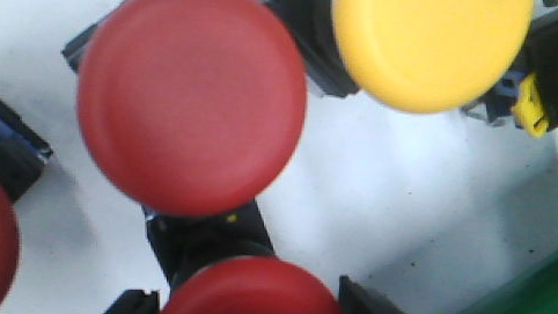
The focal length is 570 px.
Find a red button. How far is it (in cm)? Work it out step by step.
Pixel: (192, 95)
Opposite edges: (78, 99), (305, 99)
Span in the image = 305 - 78 = 227 px
Real span ≈ 3.7 cm
Distance from the camera = focal length × real span / span in the image = 570 × 3.7 / 227 = 9.3 cm
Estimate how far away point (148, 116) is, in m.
0.089
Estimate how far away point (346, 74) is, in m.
0.136
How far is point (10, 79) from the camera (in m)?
0.152
